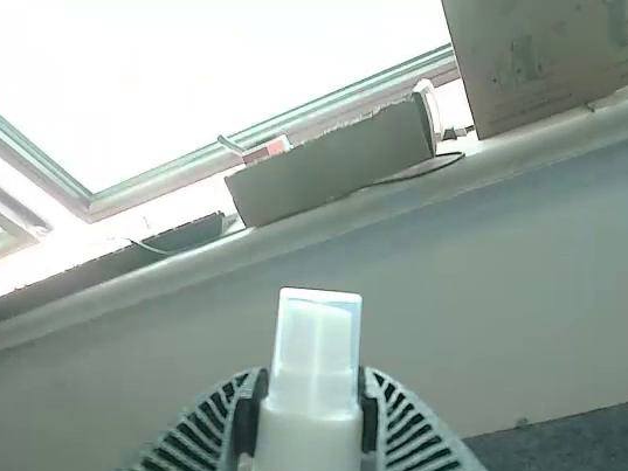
[INFO] the long flat grey box at (x=331, y=158) grip opening: 0.05 m
[INFO] line length the brown board at (x=565, y=53) to the sill at (x=542, y=143): 0.08 m
[INFO] object length the long flat grey box at (x=331, y=158): 0.17 m
[INFO] depth at the long flat grey box at (x=331, y=158): 0.42 m
